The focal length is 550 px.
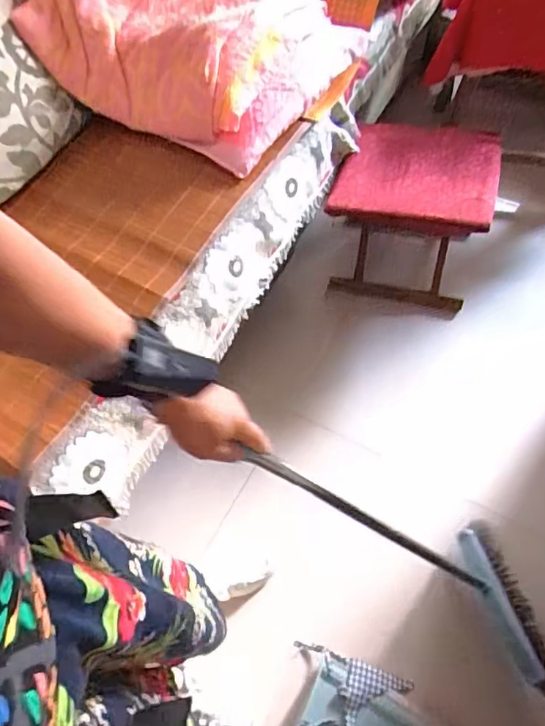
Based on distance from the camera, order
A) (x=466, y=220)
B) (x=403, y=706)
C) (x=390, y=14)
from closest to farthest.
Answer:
(x=403, y=706)
(x=466, y=220)
(x=390, y=14)

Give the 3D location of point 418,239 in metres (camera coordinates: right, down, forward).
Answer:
(0.346, -0.292, 1.294)

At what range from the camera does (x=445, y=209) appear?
3.625 feet

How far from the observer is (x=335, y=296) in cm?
141.3

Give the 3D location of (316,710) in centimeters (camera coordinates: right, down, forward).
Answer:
(7.7, 60.2, 94.7)

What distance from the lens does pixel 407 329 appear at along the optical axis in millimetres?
1355

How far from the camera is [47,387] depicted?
81.0cm

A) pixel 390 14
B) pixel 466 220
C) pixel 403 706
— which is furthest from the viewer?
pixel 390 14

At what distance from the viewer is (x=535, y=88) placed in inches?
52.14

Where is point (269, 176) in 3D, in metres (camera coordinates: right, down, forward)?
(-0.005, -0.339, 0.990)

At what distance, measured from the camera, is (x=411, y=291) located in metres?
1.342

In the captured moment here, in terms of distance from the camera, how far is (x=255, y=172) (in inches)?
38.26

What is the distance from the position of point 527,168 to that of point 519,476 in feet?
2.677

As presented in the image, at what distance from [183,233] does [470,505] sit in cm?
79.0

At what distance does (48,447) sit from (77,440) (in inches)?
1.59

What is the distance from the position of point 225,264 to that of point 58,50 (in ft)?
1.690

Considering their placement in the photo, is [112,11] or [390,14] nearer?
[112,11]

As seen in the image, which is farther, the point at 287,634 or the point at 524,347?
the point at 524,347

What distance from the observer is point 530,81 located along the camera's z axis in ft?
4.318

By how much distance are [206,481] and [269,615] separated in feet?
0.963

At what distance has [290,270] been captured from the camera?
1428 mm

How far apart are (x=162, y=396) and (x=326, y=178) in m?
0.878
